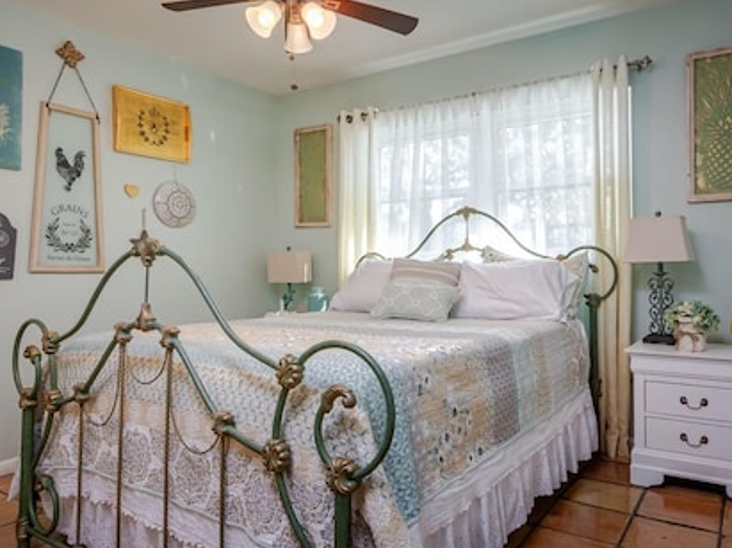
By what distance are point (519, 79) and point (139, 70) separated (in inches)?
96.0

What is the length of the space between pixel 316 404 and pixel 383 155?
2877 millimetres

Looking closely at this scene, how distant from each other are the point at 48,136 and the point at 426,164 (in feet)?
7.36

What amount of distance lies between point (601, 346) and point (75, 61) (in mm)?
3444

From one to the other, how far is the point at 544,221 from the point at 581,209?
0.75ft

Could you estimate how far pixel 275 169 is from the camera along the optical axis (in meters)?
4.65

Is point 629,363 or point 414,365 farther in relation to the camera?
point 629,363

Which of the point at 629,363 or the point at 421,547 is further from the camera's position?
the point at 629,363

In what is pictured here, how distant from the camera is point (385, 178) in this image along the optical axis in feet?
13.0

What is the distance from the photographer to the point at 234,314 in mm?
4334

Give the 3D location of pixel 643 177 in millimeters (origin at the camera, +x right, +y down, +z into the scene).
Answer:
(1547, -540, 2975)

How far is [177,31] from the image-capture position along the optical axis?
3.45 m

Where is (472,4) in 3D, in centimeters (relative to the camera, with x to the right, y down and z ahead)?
(59, -149, 301)

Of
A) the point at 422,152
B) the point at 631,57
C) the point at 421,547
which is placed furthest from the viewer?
the point at 422,152

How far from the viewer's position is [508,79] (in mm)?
3465

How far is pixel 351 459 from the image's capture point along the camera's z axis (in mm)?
1270

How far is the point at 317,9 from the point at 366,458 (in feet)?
5.95

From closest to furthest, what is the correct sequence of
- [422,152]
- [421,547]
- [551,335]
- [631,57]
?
[421,547] < [551,335] < [631,57] < [422,152]

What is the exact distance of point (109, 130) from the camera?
3.57 meters

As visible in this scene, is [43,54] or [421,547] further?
[43,54]

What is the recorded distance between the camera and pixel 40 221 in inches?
128

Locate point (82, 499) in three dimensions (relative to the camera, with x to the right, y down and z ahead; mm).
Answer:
(-964, 772, 2014)

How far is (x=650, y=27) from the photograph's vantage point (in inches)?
117
